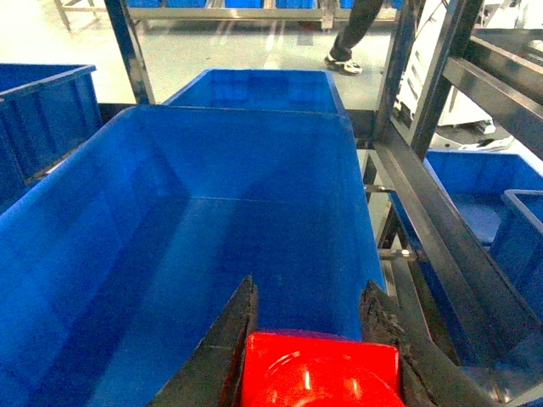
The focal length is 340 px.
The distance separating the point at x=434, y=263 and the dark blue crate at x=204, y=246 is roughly 34.9 cm.
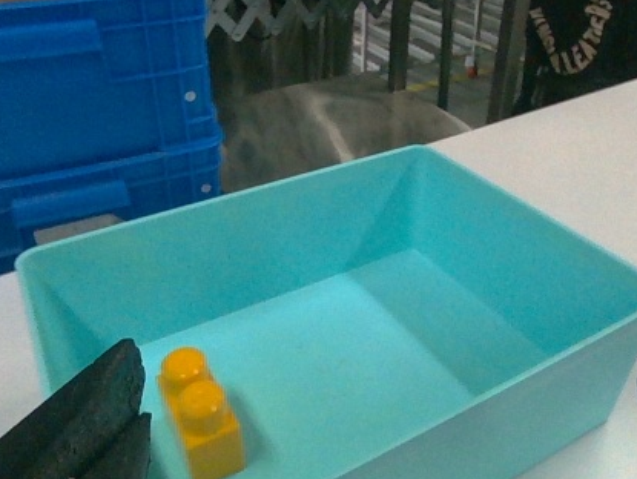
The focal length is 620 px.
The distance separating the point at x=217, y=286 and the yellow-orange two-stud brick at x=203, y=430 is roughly 14.7 cm.
